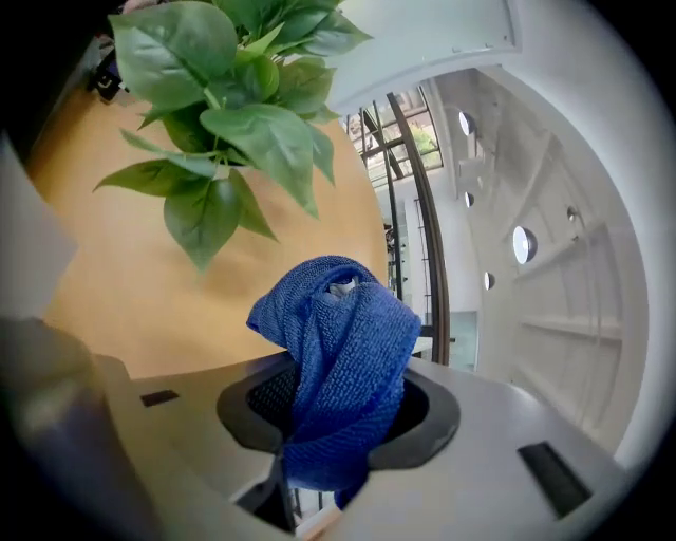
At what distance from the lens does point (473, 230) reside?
471.6cm

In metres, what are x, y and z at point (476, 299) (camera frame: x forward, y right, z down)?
(4.531, 4.814, 0.984)

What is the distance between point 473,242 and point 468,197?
1.627 m

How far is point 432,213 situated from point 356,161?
470mm

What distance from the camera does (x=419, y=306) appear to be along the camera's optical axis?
232.83 inches

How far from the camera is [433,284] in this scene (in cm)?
69.4

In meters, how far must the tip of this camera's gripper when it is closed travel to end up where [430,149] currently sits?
6.891

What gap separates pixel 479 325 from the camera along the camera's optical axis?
4.396m

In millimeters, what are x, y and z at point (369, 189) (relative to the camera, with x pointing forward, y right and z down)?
(658, 133, -363)

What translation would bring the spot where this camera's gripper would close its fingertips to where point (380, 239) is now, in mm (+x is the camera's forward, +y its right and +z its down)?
(594, 195, -198)

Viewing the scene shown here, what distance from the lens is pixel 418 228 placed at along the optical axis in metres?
6.181

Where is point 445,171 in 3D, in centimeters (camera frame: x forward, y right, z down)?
(495.4, 412.6, -388.3)

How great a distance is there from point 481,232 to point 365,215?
6419 mm

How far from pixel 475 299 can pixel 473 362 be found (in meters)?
2.339

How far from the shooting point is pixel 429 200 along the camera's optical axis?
765mm

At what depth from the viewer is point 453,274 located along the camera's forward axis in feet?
16.885

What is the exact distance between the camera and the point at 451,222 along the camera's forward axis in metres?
5.279

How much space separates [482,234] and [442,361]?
20.687 feet

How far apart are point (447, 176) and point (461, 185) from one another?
3.095 feet

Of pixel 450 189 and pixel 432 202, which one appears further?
pixel 450 189

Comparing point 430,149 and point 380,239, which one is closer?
point 380,239

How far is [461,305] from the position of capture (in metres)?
4.858
